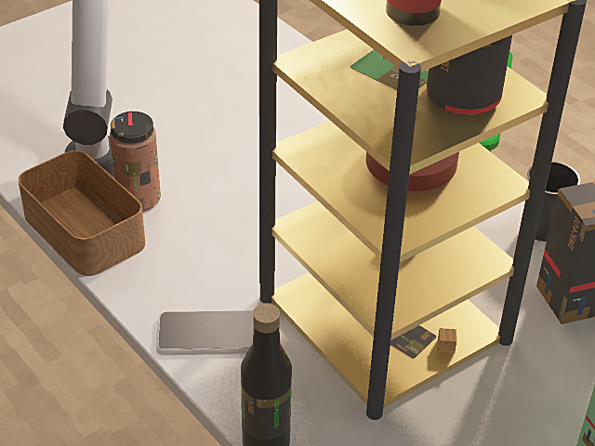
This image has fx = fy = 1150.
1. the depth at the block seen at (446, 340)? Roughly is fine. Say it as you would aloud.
One hundred fifty-two centimetres
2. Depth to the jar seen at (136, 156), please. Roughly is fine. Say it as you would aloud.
One hundred sixty-eight centimetres
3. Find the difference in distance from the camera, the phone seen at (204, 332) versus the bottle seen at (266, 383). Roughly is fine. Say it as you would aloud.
Twenty-four centimetres
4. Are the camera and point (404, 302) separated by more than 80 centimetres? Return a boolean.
True
